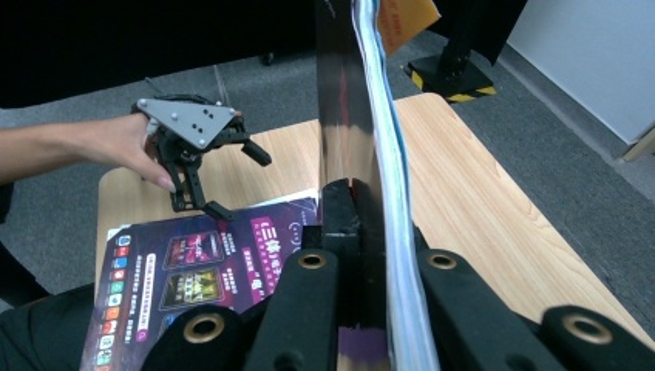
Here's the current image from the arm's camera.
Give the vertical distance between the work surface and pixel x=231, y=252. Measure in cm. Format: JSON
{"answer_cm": 3.3}
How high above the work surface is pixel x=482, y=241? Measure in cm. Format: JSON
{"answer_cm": 0.0}
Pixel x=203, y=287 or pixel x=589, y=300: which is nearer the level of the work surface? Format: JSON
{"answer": "pixel x=589, y=300"}
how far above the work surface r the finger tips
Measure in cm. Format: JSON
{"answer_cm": 31.4}
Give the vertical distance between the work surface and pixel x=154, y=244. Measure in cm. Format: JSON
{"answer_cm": 3.2}
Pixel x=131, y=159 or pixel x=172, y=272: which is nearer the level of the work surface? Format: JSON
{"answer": "pixel x=172, y=272"}
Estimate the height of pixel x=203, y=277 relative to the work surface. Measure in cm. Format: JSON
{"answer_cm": 3.3}
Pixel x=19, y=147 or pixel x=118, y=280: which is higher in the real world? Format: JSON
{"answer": "pixel x=19, y=147"}
